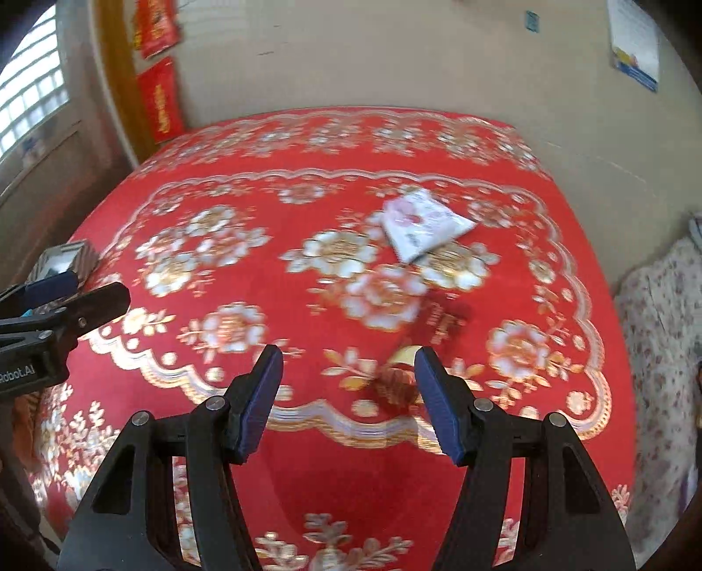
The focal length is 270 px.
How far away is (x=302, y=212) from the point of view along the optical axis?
0.26 metres

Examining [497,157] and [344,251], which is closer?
[344,251]

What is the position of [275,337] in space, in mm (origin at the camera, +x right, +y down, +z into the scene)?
(-48, 34, 175)

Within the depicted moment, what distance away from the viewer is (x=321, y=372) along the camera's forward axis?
158mm

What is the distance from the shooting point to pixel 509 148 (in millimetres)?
340

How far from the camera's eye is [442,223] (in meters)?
0.21

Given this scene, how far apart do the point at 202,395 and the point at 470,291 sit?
201 mm

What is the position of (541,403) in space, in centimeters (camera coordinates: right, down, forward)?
(12.2, 7.3, 12.6)

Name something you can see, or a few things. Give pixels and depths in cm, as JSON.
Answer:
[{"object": "white packet", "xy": [423, 224], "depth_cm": 20.3}, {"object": "red-and-gold packet", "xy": [438, 327], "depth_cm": 15.9}]

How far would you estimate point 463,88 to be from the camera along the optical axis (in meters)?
0.41

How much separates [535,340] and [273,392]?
16.9 cm

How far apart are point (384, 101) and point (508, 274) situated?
482 millimetres

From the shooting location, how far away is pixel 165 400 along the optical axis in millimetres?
146

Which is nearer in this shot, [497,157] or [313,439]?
[313,439]

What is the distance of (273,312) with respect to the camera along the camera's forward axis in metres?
0.19

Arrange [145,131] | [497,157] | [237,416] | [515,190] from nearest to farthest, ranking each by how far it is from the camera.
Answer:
1. [237,416]
2. [515,190]
3. [497,157]
4. [145,131]

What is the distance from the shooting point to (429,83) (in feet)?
1.38

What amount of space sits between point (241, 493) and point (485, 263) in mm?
236
